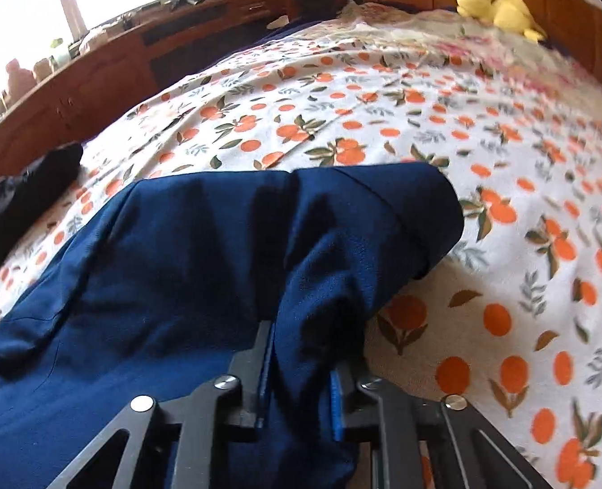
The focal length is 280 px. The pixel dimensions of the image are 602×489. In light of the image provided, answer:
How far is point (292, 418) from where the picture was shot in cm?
8.4

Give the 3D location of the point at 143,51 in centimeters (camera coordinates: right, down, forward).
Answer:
(-60.8, -76.9, 75.5)

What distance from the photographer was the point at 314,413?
0.09 meters

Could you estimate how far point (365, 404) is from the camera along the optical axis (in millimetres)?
70

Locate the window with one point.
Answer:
(54, 4)

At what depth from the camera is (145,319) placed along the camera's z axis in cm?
11.8

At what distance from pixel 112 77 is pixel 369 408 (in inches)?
45.88

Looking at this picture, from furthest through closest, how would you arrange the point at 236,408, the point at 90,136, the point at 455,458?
the point at 90,136 > the point at 236,408 > the point at 455,458

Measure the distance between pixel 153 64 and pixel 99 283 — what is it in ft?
3.71

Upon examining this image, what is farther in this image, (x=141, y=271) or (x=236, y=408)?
(x=141, y=271)

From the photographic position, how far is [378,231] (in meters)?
0.10

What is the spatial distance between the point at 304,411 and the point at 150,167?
0.937 ft

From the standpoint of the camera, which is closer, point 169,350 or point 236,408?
point 236,408

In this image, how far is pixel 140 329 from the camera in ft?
0.38

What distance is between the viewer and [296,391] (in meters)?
0.09

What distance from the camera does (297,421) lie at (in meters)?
0.08

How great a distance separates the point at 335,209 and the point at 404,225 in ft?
0.10

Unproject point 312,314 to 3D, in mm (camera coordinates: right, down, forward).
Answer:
(4, 24, 92)
